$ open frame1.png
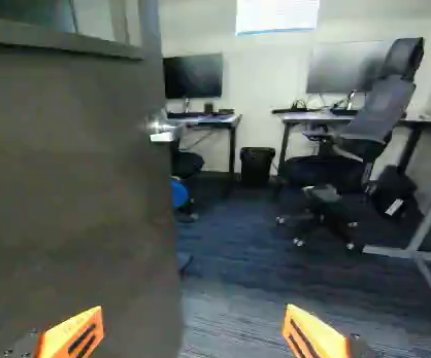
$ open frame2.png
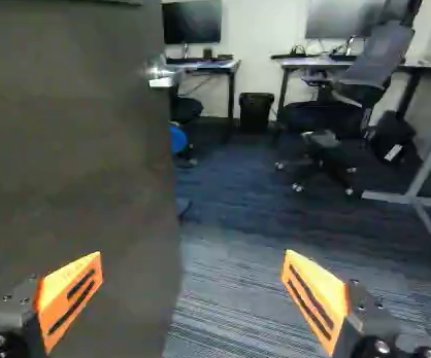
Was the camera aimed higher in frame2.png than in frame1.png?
No.

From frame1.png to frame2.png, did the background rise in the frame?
Yes.

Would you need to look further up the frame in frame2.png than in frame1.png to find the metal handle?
Yes.

